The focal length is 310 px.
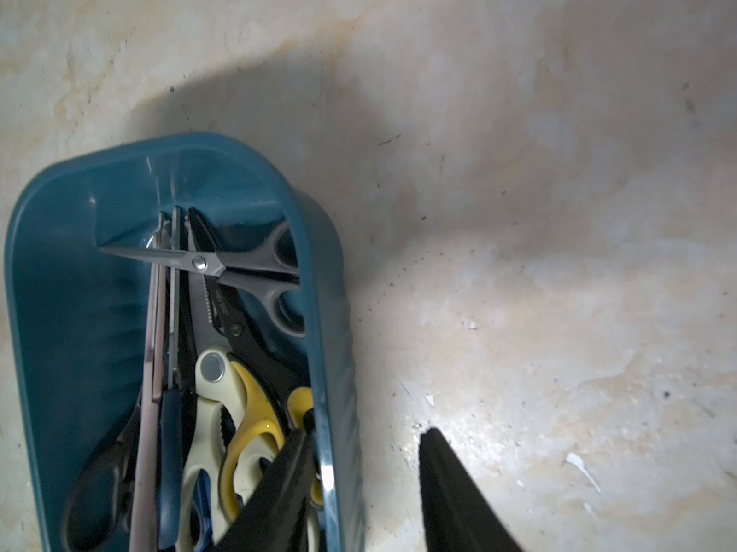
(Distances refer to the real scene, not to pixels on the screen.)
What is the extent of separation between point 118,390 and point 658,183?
298mm

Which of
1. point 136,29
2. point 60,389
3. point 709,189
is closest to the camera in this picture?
point 709,189

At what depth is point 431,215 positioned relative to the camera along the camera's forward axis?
0.16m

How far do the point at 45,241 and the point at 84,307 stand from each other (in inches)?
1.55

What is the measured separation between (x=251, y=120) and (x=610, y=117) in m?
0.17

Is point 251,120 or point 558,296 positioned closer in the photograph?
point 558,296

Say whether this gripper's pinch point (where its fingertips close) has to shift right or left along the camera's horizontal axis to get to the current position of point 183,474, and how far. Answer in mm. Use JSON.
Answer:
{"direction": "left", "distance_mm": 92}

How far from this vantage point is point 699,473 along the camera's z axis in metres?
0.14

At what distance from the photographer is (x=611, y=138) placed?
5.46 inches

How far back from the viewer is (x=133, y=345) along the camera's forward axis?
0.19 m

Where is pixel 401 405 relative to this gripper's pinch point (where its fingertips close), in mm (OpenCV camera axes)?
(24, 15, 75)

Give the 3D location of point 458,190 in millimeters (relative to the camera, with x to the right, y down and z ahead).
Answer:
(43, -39, 154)

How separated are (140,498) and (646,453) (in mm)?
241

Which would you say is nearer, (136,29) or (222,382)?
(222,382)

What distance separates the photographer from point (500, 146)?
0.15m

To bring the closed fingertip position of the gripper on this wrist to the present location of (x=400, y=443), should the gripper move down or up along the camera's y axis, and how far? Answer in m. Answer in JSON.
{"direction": "down", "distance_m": 0.036}

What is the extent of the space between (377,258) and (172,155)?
0.10 metres

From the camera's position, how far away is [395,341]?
0.17m

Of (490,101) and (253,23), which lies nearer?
(490,101)

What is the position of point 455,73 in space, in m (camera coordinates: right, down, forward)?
(0.041, -0.090, 0.149)

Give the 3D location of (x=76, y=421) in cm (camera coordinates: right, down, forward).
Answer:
(-16.3, 7.6, 16.2)

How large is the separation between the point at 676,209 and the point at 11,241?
29.7cm

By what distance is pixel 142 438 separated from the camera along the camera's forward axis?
156 millimetres

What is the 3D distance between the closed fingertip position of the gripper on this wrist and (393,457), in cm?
9.2

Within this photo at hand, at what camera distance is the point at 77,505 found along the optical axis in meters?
0.15

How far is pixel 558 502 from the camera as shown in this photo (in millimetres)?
157

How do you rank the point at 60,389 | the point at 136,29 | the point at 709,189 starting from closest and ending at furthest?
1. the point at 709,189
2. the point at 60,389
3. the point at 136,29
